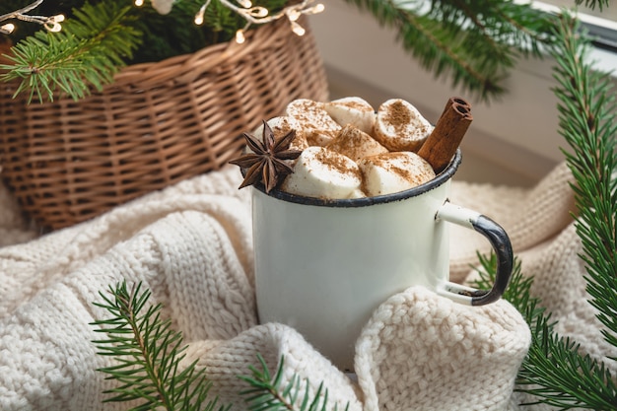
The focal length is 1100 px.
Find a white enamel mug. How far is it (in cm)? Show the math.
Pixel: (359, 257)
Edge pixels: (256, 277), (505, 232)
Apparent size = √((505 - 256)² + (277 - 232)²) = 253 px
Physical size ≈ 10.9 cm
Depth = focal length · physical size / apparent size = 1100 · 10.9 / 253 = 47.4 cm
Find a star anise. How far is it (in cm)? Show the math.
Pixel: (267, 159)
Edge pixels: (240, 187), (292, 130)
Apparent size = √((292 - 240)² + (187 - 130)²) = 77 px
Physical size ≈ 3.2 cm
Depth = focal length · physical size / apparent size = 1100 · 3.2 / 77 = 45.7 cm
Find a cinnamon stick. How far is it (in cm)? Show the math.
Pixel: (446, 134)
Edge pixels: (431, 165), (464, 100)
Apparent size = √((464 - 431)² + (165 - 100)²) = 73 px
Physical size ≈ 3.1 cm
Depth = focal length · physical size / apparent size = 1100 · 3.1 / 73 = 46.7 cm
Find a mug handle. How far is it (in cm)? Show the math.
Pixel: (495, 242)
Edge pixels: (471, 210), (487, 303)
Apparent size = √((487 - 471)² + (303 - 210)²) = 94 px
Physical size ≈ 4.0 cm
Depth = focal length · physical size / apparent size = 1100 · 4.0 / 94 = 46.8 cm
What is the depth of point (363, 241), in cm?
46.6
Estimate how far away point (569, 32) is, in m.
0.62
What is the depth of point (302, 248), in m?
0.47
